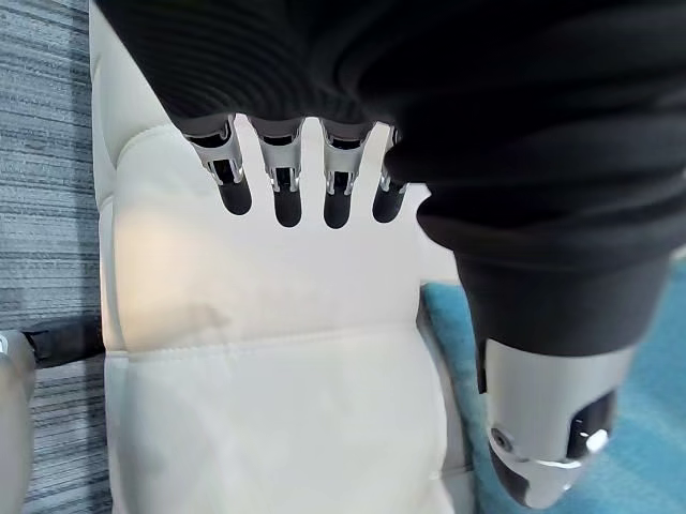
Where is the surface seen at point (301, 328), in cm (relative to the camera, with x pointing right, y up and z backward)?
(-5.1, -6.3, -33.2)

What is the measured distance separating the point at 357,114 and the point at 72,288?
0.622 meters

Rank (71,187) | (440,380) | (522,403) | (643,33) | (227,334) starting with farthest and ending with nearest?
(71,187), (440,380), (227,334), (522,403), (643,33)

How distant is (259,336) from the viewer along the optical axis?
31.3 cm

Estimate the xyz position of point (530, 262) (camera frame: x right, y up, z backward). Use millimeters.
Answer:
(30, 1, -54)

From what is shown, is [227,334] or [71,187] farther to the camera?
[71,187]

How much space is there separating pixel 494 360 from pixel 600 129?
49 mm

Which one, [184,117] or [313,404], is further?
[313,404]

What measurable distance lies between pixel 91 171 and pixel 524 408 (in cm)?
71.0

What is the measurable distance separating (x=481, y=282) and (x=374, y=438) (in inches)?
12.69

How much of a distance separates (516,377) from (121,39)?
10.5 centimetres

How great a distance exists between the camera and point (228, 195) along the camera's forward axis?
0.156 m

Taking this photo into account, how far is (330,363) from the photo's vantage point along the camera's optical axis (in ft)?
1.102

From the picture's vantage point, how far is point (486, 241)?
0.187 ft

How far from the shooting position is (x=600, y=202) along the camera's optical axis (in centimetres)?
4.7

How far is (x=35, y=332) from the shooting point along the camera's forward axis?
46.7cm

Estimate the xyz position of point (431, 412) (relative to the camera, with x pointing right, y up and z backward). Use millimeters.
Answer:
(94, -170, -377)

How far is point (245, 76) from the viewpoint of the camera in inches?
2.65

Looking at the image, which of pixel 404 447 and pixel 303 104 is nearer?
pixel 303 104

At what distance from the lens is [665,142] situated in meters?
0.043

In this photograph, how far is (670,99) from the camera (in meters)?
0.042

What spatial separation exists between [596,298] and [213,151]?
127 mm

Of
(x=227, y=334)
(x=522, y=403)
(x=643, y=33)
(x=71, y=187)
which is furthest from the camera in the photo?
(x=71, y=187)
